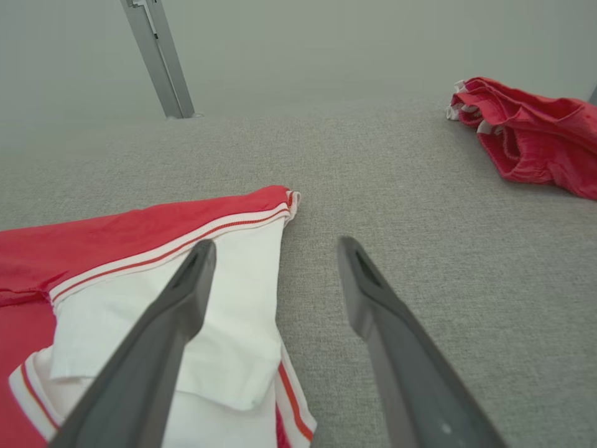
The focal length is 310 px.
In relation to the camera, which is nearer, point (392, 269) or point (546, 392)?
point (546, 392)

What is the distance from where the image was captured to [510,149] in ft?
0.85

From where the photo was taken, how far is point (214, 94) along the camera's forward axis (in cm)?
69.1

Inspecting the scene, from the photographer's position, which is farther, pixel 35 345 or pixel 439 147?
pixel 439 147

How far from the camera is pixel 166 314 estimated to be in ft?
0.23

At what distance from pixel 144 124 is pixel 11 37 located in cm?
51.4

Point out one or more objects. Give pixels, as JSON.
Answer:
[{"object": "white sleeve", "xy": [215, 324]}]

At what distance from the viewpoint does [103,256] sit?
20.2 centimetres

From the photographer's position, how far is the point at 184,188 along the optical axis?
0.27m

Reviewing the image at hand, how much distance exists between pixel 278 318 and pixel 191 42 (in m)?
0.65

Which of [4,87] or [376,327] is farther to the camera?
[4,87]

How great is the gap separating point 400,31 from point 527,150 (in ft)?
1.73

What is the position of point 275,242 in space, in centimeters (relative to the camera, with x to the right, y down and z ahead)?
(-1.5, 1.1, 19.4)

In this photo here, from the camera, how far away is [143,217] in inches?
8.88

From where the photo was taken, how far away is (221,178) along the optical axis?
27.6 centimetres

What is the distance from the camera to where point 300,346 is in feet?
0.55

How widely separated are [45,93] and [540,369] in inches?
37.25

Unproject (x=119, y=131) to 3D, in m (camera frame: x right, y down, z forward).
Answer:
(-0.235, -0.122, 0.376)
